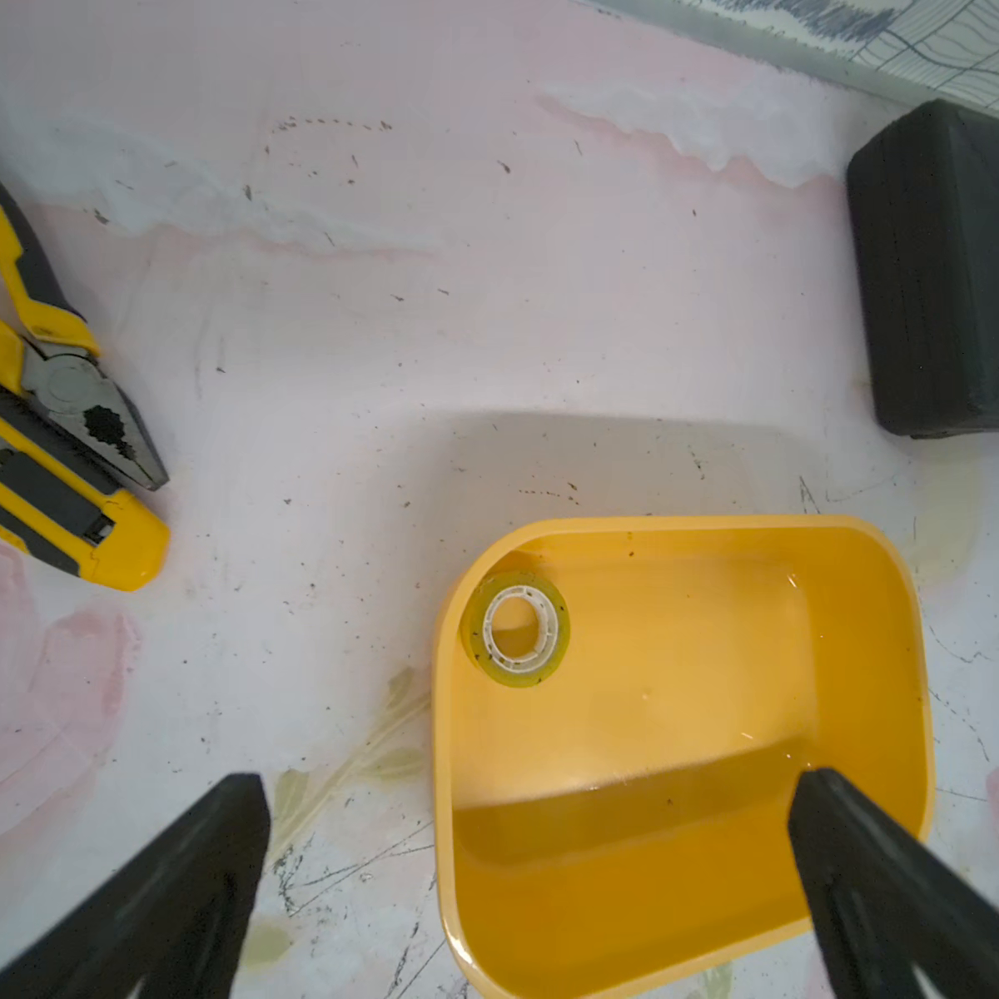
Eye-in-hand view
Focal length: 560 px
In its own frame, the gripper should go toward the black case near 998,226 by 0.286 metres to the right and 0.066 metres up.
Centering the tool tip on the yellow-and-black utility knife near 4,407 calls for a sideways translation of 0.184 metres to the left.
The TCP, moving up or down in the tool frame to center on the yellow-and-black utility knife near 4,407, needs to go 0.023 metres up.
